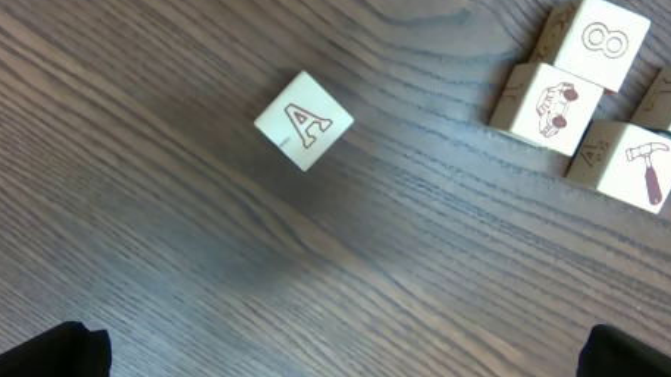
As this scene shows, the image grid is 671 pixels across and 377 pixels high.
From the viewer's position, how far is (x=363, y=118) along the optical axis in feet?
0.732

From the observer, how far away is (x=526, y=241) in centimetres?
23.7

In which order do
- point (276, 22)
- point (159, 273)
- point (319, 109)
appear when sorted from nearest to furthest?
point (319, 109) → point (276, 22) → point (159, 273)

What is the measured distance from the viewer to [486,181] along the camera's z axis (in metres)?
0.230

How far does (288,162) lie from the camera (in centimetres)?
22.6

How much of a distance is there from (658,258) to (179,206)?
239mm

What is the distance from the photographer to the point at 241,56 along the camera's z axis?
21.6 centimetres

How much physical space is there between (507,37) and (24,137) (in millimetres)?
230

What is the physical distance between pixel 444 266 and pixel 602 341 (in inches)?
5.91

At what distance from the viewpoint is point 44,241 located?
23.1 cm

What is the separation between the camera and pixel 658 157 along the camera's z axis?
20.0cm

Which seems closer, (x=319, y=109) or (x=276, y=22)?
(x=319, y=109)

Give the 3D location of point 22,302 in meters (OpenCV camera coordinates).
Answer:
(-0.159, 0.058, 0.237)

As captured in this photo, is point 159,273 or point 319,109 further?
point 159,273

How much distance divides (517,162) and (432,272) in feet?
0.221

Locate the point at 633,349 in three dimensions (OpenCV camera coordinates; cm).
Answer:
(5.0, 2.7, 8.1)

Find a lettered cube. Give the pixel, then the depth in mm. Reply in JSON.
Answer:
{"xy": [304, 121], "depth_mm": 193}

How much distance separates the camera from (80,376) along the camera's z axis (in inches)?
3.48
